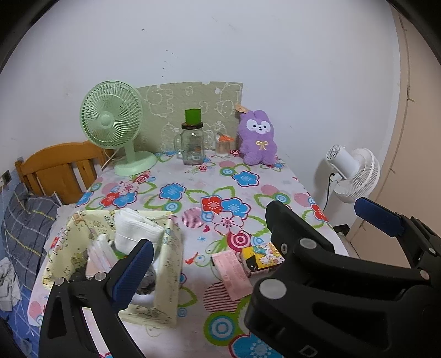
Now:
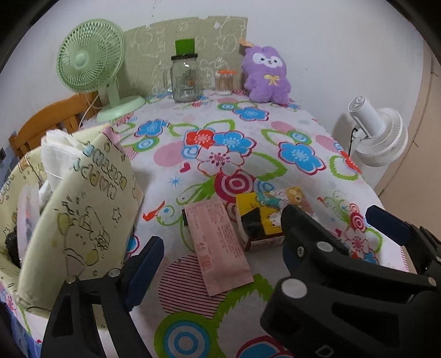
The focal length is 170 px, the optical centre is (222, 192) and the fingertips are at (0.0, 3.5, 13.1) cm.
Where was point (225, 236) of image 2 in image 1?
[237, 270]
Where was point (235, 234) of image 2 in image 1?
[242, 269]
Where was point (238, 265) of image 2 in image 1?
[245, 285]
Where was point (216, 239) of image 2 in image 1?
[233, 272]
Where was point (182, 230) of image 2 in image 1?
[212, 269]
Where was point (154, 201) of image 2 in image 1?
[190, 252]
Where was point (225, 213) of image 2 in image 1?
[236, 258]
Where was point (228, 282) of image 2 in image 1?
[241, 293]
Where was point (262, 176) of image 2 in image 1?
[255, 233]
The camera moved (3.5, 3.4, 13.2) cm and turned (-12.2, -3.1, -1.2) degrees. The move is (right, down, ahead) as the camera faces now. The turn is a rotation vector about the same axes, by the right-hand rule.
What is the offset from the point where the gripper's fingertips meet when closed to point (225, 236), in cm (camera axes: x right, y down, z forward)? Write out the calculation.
In image 1: (237, 270)
Lens distortion: too large to triangulate
Depth by eye ≈ 14.7 cm
Right of the camera = (x - centre x) * depth / focal length = (225 - 222) * 14.7 / 170 = 0.3 cm
Down from the camera = (y - centre y) * depth / focal length = (236 - 192) * 14.7 / 170 = 3.8 cm
Offset = (right, down, depth) - fingertips = (0.3, 3.8, 14.7) - (0.0, 3.5, 13.1) = (0.3, 0.3, 1.6) cm
Would the fingertips close on that exact spot? maybe
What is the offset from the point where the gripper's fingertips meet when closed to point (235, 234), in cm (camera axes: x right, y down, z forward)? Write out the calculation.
In image 1: (242, 269)
Lens distortion: too large to triangulate
Depth by eye ≈ 14.8 cm
Right of the camera = (x - centre x) * depth / focal length = (235 - 222) * 14.8 / 170 = 1.1 cm
Down from the camera = (y - centre y) * depth / focal length = (234 - 192) * 14.8 / 170 = 3.7 cm
Offset = (right, down, depth) - fingertips = (1.1, 3.7, 14.8) - (0.0, 3.5, 13.1) = (1.1, 0.2, 1.7) cm
Would the fingertips close on that exact spot? no
